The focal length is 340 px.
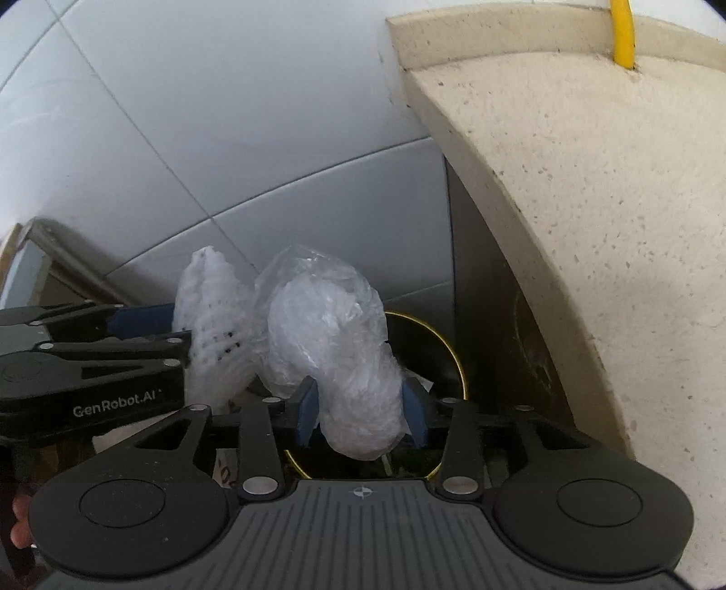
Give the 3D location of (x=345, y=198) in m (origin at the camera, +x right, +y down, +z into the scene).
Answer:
(-0.016, -0.103, 0.310)

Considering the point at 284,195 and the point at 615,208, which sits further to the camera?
the point at 284,195

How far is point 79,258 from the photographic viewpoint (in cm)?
27.2

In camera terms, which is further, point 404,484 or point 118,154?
point 118,154

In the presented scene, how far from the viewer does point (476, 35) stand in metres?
0.172

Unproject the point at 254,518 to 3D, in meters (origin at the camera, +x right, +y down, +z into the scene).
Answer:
(-0.018, 0.035, 0.046)

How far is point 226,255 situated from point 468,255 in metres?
0.259

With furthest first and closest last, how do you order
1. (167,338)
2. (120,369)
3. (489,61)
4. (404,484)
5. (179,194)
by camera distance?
(179,194), (489,61), (167,338), (120,369), (404,484)

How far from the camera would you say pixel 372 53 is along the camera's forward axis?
19.3cm

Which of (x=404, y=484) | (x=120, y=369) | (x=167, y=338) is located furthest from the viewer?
(x=167, y=338)

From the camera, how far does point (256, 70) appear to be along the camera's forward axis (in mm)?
187

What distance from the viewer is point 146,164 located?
0.224 m

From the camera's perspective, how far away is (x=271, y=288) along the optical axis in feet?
0.536

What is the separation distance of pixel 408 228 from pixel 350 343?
0.243 metres

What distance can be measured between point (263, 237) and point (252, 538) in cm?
32.0

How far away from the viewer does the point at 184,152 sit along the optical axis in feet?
0.748

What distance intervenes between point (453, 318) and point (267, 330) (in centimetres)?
44.7

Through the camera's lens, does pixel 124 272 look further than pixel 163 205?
Yes

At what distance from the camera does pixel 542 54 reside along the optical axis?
0.175m

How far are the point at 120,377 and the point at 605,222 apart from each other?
0.187 metres

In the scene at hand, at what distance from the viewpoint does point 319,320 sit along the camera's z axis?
0.151 metres

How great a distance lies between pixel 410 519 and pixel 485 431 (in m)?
0.042

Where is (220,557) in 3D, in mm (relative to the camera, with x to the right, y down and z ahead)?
(-21, 37, 36)
